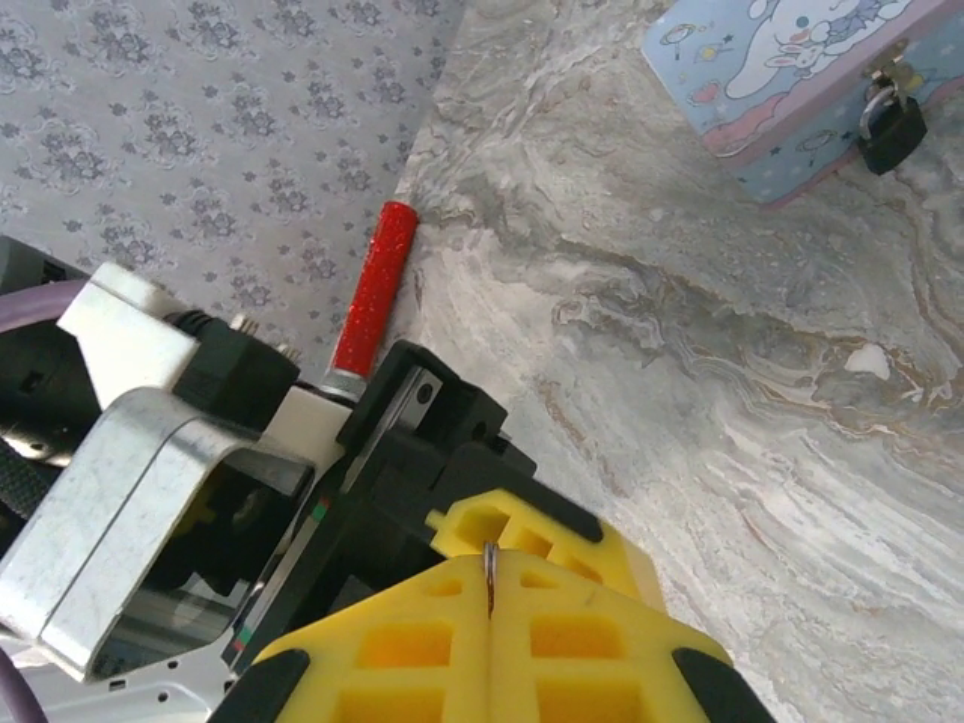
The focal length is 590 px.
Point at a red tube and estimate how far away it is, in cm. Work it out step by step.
Position in the image: (383, 267)
Edge pixels: (350, 371), (404, 205)
Size in the image = √((404 - 350)² + (371 - 205)²) = 175 px
True size ≈ 18.3 cm
Depth = focal length × true size / size in the image = 590 × 18.3 / 175 = 61.7 cm
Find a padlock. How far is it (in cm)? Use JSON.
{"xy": [892, 136], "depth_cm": 31.5}
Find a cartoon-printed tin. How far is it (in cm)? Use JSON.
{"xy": [774, 82], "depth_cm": 31.4}
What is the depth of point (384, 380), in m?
0.16
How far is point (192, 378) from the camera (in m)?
0.10
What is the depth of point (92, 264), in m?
0.56
